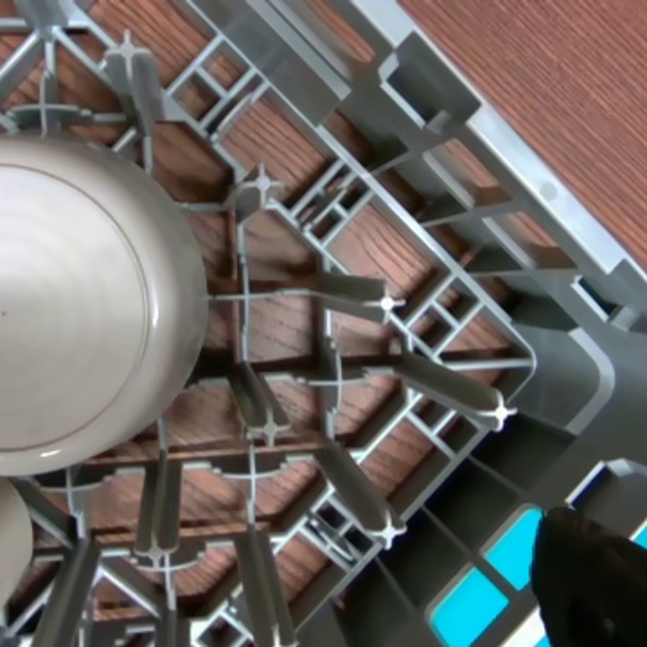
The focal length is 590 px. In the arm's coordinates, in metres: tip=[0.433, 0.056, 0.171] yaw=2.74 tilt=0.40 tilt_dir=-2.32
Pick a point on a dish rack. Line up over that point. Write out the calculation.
Dish rack: pixel (540, 380)
Going straight down, the gripper lands at: (202, 375)
Offset right in the image: about 0.153 m
Offset up in the image: about -0.004 m
Image right, in the arm's axes = (cos(yaw), sin(yaw)) = (cos(2.74), sin(2.74)) = (-0.920, 0.391)
Image up, in the arm's axes = (-sin(yaw), cos(yaw)) = (-0.391, -0.920)
Move = offset right * image right + offset up * image up = 0.153 * (-0.920, 0.391) + (-0.004) * (-0.391, -0.920) = (-0.139, 0.064) m
Target = tip + move = (0.433, 0.056) + (-0.139, 0.064) = (0.294, 0.120) m
Length of the move = sqrt((-0.139)^2 + 0.064^2) = 0.153 m
Lined up to begin with (within 0.02 m)? 0.153 >= 0.02, so no
